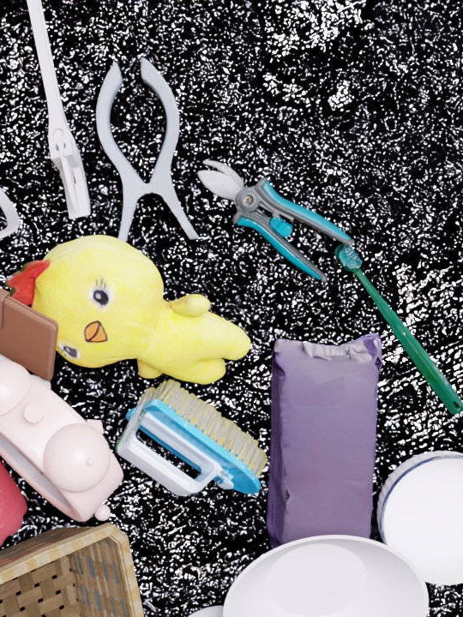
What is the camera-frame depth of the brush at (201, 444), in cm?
69.5
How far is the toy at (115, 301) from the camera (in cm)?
67.4
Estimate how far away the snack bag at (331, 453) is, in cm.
70.5
